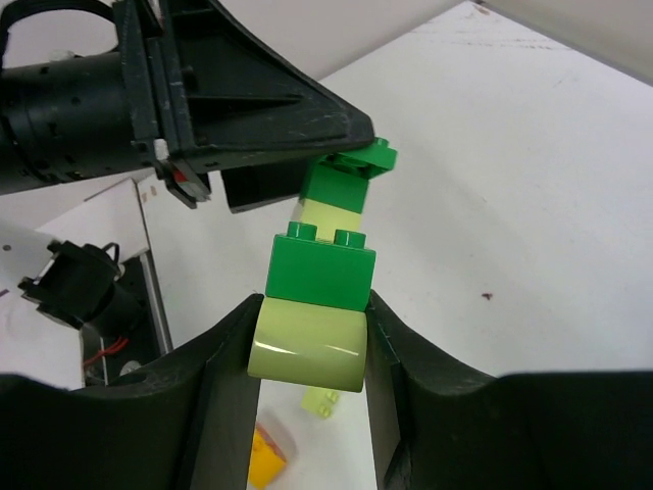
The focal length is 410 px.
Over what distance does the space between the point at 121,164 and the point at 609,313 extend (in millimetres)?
425

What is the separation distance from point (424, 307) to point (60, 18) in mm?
595

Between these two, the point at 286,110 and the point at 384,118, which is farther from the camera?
the point at 384,118

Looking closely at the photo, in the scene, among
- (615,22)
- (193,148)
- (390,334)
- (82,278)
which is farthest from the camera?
(615,22)

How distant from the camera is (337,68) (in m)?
0.746

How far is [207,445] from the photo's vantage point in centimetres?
7.3

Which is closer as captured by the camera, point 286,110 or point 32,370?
point 286,110

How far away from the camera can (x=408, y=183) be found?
0.539 m

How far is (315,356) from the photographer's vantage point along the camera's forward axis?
111 millimetres

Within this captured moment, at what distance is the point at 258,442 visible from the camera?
373mm

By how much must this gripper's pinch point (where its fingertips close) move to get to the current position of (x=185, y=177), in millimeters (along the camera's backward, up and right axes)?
(-24, 50, -56)

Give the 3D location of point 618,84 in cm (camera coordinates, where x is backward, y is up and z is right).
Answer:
(-53.1, 21.8, 38.6)

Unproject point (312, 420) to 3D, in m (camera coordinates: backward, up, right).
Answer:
(-0.406, -0.174, -0.016)

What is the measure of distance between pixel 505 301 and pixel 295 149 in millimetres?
329

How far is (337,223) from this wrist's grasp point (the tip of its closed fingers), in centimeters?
5.0

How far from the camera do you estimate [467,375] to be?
0.239 feet

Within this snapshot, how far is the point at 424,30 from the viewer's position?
0.728m

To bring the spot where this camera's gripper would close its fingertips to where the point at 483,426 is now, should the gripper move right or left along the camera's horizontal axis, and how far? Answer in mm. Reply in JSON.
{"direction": "right", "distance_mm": 20}

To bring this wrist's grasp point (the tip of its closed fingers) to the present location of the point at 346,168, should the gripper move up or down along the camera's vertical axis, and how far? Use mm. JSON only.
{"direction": "up", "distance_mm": 57}

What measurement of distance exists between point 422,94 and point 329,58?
20.3 cm

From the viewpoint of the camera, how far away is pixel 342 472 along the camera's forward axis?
1.220ft

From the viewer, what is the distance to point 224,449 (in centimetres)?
8.3

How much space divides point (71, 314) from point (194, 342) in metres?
0.419

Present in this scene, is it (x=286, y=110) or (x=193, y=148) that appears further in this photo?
(x=286, y=110)

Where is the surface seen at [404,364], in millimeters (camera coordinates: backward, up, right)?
(-80, -23, 15)

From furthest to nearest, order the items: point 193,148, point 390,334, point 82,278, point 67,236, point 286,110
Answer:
point 67,236 > point 82,278 > point 286,110 > point 193,148 > point 390,334

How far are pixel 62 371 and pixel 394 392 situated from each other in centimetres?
60.7
